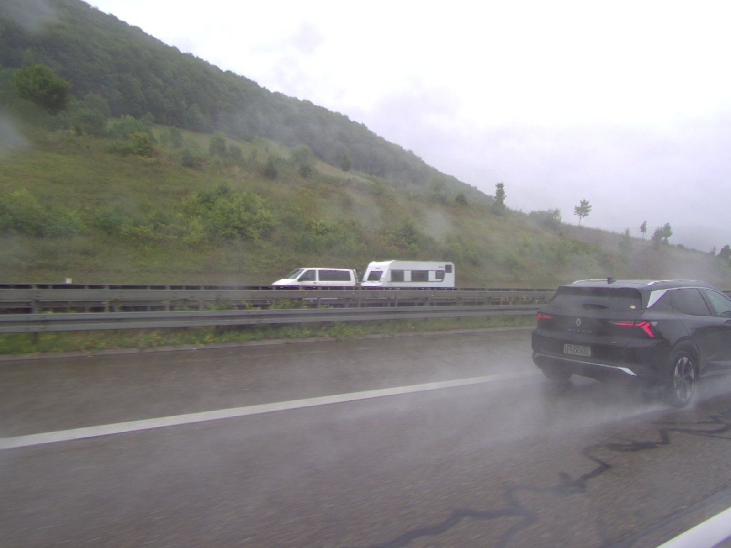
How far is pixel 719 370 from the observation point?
20.2ft

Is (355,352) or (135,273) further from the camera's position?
(135,273)

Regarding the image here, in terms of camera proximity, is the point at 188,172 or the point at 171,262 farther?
the point at 188,172

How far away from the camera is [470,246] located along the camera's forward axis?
50476mm

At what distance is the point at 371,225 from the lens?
5020 cm

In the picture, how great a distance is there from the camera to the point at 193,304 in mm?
10992

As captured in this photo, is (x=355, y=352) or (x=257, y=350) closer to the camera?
(x=257, y=350)

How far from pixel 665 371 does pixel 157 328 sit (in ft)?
28.3

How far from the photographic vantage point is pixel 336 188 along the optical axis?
182 feet

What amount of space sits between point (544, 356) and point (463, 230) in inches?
2305

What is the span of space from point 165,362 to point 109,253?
24.2 metres

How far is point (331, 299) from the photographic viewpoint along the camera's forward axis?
13.1m

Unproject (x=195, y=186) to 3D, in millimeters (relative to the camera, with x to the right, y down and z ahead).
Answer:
(-15782, -7846, 41194)

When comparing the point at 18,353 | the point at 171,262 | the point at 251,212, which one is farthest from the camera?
the point at 251,212

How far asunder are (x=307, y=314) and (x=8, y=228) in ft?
89.8

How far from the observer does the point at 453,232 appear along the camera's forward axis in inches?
2338

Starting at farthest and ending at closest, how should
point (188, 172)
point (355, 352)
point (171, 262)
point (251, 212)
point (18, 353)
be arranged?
1. point (188, 172)
2. point (251, 212)
3. point (171, 262)
4. point (355, 352)
5. point (18, 353)

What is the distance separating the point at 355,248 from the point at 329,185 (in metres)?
19.3

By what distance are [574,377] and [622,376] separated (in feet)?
1.68

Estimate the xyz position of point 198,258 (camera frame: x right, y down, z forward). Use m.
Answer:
(-12.15, -1.06, 32.14)

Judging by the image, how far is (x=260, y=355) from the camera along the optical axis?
10.2 metres

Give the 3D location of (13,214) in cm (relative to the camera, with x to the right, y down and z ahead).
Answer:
(-2272, -369, 2828)

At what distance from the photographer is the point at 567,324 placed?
4.68 m
